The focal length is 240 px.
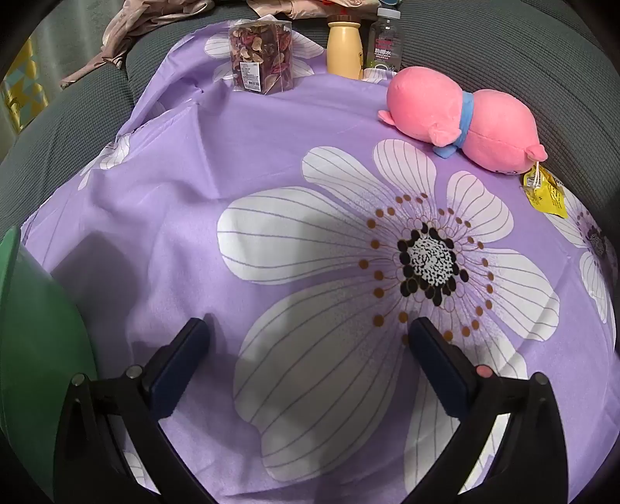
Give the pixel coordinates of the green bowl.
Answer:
[35,341]

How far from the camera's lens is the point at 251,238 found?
12.4cm

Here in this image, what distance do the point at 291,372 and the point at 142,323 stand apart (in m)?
0.09

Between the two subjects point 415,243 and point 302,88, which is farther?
point 302,88

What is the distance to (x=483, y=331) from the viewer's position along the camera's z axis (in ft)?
0.33

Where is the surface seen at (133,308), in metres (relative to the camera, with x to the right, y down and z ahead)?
(-0.104, 0.032, 0.108)

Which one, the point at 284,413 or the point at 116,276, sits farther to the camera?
the point at 116,276

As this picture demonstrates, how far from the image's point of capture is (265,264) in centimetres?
12.0

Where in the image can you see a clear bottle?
[384, 39]

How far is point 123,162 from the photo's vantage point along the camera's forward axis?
0.21m

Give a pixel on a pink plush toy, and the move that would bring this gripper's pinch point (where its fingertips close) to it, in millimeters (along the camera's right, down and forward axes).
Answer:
[461, 116], offset (137, -162, 31)

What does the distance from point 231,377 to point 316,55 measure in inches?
19.18

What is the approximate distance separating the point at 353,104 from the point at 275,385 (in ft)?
1.01

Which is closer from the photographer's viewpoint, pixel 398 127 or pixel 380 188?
pixel 380 188

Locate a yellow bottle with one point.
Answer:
(344, 47)

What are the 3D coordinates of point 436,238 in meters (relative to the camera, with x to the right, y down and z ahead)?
(0.080, -0.010, 0.137)

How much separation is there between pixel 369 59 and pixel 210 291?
44.9 cm

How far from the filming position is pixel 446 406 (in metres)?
0.06

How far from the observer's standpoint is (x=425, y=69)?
0.528ft

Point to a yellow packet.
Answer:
(545, 192)

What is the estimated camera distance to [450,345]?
7.9cm

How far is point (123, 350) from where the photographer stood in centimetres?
9.6
